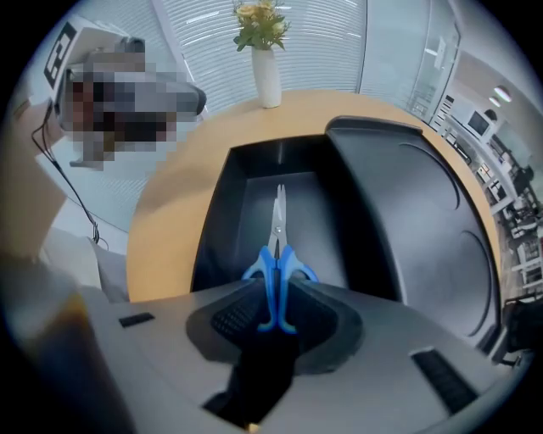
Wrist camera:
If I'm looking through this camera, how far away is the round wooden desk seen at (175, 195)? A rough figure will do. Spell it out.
Twenty-three centimetres
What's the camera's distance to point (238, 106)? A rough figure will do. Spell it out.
Forty-two centimetres
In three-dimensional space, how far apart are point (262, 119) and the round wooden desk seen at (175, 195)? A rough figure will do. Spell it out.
Twenty-nine centimetres
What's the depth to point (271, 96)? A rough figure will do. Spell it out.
Thirty centimetres
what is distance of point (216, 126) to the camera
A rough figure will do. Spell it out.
Thirty-four centimetres
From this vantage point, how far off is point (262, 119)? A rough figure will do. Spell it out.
Thirty centimetres
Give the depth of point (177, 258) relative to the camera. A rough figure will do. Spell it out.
Sixteen centimetres
